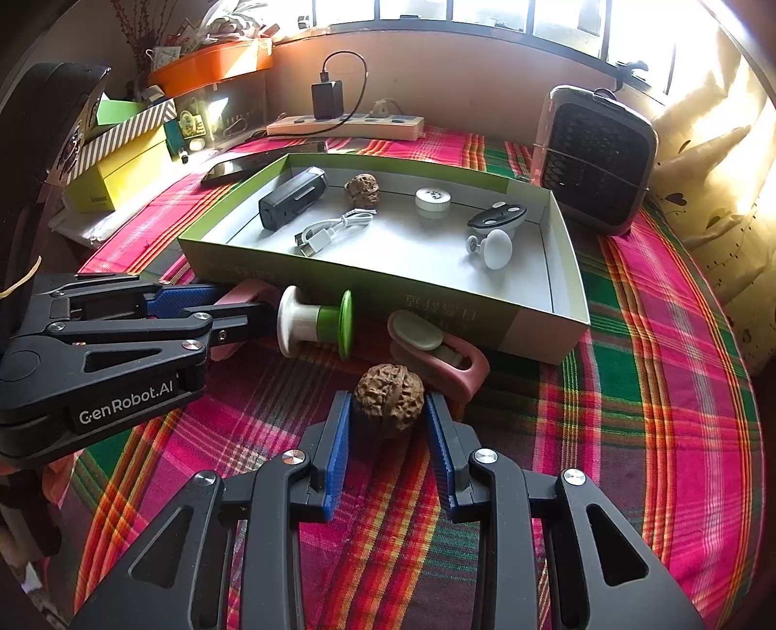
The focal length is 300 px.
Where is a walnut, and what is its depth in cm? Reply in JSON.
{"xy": [389, 394], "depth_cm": 10.7}
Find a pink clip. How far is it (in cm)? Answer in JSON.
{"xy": [251, 290], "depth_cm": 14.4}
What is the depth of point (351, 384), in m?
0.135
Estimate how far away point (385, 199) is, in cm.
23.7
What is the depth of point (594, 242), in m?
0.218
